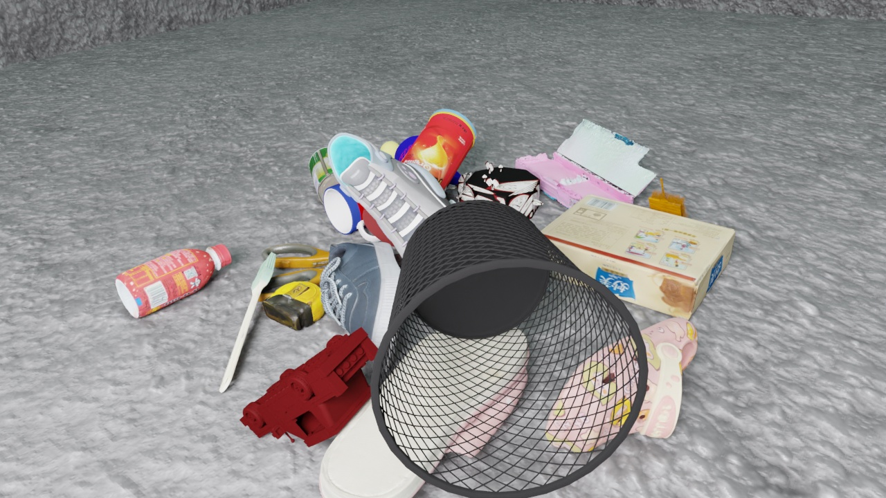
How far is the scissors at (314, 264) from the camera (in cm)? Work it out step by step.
Edges: (259, 296), (396, 255)
Actual span across the line of sight: about 19.2 cm
Span in pixels = sqrt((396 - 259)^2 + (296 - 255)^2) = 143 px
Focal length: about 640 px
Distance from the camera = focal length * actual span / span in pixels = 640 * 19.2 / 143 = 85.9 cm
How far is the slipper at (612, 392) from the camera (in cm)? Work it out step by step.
Edges: (546, 437), (694, 327)
Actual span across the line of sight: about 16.6 cm
Span in pixels = sqrt((694 - 546)^2 + (437 - 327)^2) = 184 px
Distance from the camera = focal length * actual span / span in pixels = 640 * 16.6 / 184 = 57.7 cm
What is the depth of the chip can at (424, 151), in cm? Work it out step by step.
Edges: (363, 224), (470, 121)
Actual span across the line of sight: about 21.7 cm
Span in pixels = sqrt((470 - 363)^2 + (224 - 121)^2) = 149 px
Distance from the camera = focal length * actual span / span in pixels = 640 * 21.7 / 149 = 93.2 cm
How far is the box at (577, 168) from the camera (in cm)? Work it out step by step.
Edges: (515, 166), (643, 167)
Actual span across the line of sight: about 20.7 cm
Span in pixels = sqrt((643 - 515)^2 + (167 - 166)^2) = 128 px
Distance from the camera = focal length * actual span / span in pixels = 640 * 20.7 / 128 = 103.5 cm
